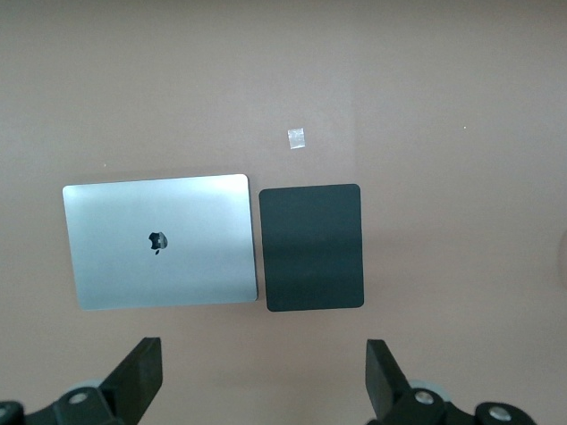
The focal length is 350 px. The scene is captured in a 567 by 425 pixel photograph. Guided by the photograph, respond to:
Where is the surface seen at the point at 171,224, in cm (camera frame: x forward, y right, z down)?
(56.7, -18.3, 2.0)

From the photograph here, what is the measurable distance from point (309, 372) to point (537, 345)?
395 mm

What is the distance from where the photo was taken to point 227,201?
0.560 m

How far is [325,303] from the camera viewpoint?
585 mm

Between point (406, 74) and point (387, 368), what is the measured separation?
51.8 cm

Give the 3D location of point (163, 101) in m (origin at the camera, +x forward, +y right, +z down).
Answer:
(0.551, -0.191, -0.176)

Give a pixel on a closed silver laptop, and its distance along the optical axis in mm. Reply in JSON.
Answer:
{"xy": [159, 240], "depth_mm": 571}

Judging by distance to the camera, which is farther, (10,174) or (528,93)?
(10,174)

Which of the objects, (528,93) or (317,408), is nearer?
(528,93)

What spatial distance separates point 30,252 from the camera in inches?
23.09

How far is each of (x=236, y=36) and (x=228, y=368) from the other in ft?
1.810

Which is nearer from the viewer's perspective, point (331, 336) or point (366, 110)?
point (366, 110)

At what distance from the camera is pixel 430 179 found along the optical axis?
55.5cm

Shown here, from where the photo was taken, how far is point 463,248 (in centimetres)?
56.8

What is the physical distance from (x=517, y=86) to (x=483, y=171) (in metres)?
0.139

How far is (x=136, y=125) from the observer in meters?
0.556

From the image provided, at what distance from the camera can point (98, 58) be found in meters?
0.545

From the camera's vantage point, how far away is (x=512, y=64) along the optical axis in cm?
53.0
